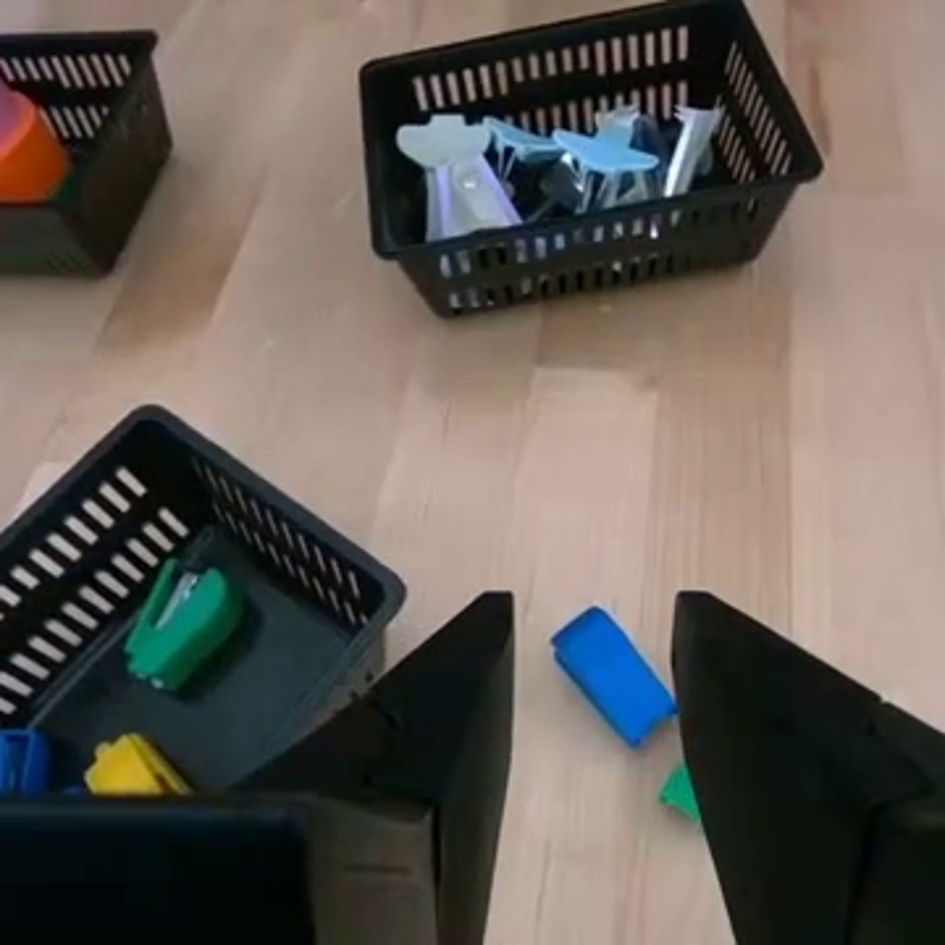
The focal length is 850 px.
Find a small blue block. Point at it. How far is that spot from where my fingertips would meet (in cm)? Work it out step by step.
Where the fingertips would meet: at (590, 630), depth ≈ 11.0 cm
Small blue block: at (599, 657), depth ≈ 24.6 cm
Forward = object depth - fingertip depth = 24.6 - 11.0 = 13.6 cm
Right of the fingertips ≈ 1.5 cm
Down from the fingertips ≈ 3.2 cm
Straight-line distance = √(forward² + right² + down²) = √(13.6² + 1.5² + 3.2²) = 14.1 cm
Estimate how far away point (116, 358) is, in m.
0.353
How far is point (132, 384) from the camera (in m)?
0.344
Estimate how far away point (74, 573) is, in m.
0.267
